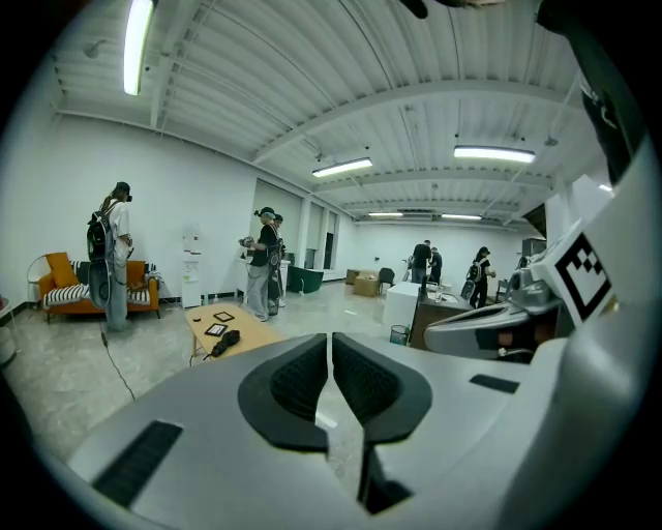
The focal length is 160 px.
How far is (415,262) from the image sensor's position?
3.84 meters

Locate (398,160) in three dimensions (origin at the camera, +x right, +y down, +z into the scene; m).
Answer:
(1.258, -1.806, 2.382)

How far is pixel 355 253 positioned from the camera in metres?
5.75

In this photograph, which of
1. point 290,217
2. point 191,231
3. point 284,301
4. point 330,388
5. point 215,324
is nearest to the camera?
point 215,324

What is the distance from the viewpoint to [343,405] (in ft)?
2.95

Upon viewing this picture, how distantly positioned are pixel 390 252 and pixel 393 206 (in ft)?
5.16

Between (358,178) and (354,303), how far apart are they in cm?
277.9

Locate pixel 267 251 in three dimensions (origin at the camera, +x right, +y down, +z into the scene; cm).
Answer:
(-76.1, -12.4, 184.7)

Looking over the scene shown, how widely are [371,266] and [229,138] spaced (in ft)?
17.33

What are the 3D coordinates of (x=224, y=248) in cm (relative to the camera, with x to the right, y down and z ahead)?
(-185.4, -21.6, 247.4)

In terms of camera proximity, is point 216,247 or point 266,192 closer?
point 216,247

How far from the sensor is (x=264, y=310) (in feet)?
6.62

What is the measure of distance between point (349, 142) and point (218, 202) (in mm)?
2386

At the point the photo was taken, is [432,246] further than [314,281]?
Yes

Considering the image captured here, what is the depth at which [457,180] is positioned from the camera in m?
2.19

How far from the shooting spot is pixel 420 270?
379.2 cm

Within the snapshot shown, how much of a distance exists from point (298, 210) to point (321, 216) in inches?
40.85

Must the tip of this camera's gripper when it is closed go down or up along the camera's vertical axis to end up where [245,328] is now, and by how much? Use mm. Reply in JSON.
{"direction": "down", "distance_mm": 432}

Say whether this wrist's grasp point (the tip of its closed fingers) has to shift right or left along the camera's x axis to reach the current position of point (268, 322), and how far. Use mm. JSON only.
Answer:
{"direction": "left", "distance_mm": 834}

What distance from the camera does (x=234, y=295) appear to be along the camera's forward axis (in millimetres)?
2700

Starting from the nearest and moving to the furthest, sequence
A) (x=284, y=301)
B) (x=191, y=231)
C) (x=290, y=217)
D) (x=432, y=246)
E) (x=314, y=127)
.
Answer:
(x=314, y=127), (x=191, y=231), (x=284, y=301), (x=290, y=217), (x=432, y=246)

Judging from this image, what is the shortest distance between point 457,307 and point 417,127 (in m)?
2.19

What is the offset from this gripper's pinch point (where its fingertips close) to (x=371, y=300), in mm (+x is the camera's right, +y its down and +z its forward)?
(1014, 893, 3455)

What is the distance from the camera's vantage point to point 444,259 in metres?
4.35

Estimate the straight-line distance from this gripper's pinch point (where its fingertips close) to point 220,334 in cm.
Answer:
108.4

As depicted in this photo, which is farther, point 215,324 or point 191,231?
point 191,231

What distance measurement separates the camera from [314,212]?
4684 millimetres
